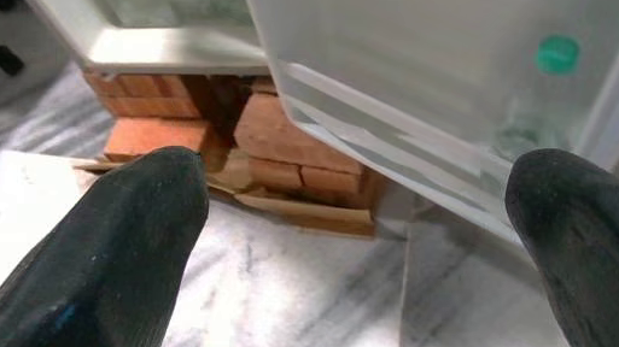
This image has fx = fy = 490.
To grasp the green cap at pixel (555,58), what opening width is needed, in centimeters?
3.1 centimeters.
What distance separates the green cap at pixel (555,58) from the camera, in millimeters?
360 millimeters.
